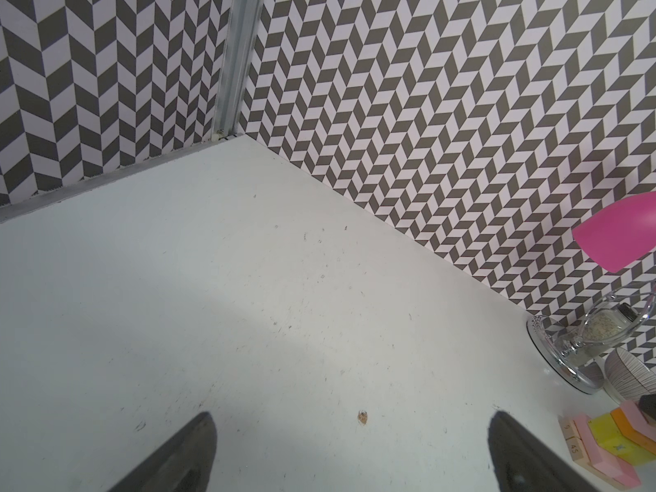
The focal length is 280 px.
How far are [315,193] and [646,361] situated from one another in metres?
0.847

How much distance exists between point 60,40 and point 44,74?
0.033 m

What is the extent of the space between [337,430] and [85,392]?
174 mm

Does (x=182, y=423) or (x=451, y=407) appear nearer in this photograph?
(x=182, y=423)

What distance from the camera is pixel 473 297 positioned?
0.502m

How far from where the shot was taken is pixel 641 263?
0.493m

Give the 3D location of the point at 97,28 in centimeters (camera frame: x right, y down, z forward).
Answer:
(-22.8, -20.0, 31.4)

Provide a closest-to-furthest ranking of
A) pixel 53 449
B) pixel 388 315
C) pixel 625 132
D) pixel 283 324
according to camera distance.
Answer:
pixel 53 449
pixel 283 324
pixel 388 315
pixel 625 132

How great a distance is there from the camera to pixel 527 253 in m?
0.539

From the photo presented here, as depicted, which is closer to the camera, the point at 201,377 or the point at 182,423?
the point at 182,423

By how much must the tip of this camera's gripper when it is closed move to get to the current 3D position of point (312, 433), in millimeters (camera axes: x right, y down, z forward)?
(-18, 81, 120)

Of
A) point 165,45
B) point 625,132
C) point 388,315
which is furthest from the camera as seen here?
point 625,132

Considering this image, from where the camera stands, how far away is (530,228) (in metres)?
0.518

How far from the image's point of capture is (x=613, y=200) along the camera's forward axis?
465 mm

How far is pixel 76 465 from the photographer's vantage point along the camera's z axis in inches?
5.97

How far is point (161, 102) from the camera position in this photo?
42.9 cm

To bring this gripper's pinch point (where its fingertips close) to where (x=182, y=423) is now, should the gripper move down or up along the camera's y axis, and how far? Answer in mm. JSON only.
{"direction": "down", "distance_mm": 53}

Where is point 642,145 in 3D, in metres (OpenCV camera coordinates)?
(0.506, -0.155, 0.423)

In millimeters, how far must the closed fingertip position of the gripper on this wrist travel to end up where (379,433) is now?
177

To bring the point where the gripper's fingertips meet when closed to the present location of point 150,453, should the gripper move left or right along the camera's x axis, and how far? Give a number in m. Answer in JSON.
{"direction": "left", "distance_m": 0.114}

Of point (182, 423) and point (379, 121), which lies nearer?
point (182, 423)

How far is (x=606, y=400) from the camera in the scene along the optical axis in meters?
0.442

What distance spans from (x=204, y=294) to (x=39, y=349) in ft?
0.347

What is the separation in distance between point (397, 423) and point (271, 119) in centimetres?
51.7

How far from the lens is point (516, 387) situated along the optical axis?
360 mm

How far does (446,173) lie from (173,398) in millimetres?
513

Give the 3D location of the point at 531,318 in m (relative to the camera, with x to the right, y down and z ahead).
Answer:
(0.434, 0.143, 0.548)
